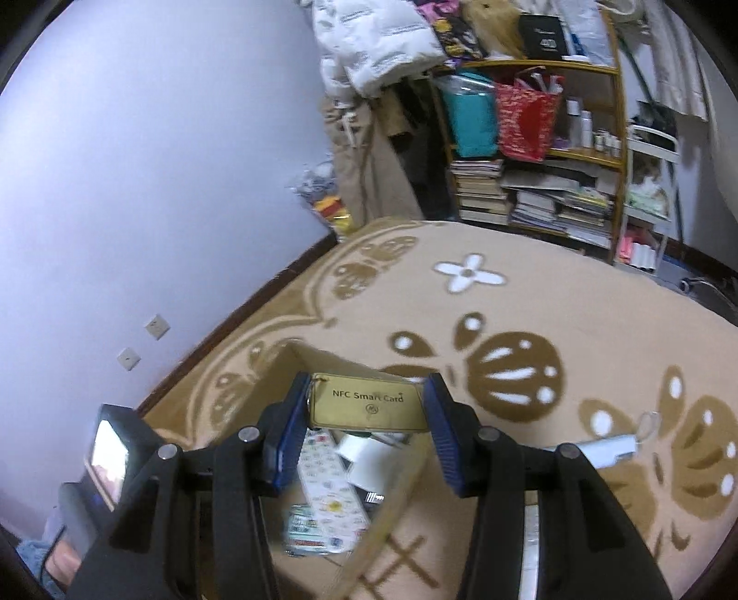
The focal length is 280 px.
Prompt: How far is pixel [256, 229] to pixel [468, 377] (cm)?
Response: 109.9 centimetres

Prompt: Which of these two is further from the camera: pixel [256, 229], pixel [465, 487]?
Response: pixel [256, 229]

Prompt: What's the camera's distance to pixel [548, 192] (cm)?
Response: 81.4 centimetres

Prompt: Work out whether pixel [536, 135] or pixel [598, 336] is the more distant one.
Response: pixel [536, 135]

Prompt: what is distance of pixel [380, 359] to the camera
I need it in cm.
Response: 33.7 centimetres

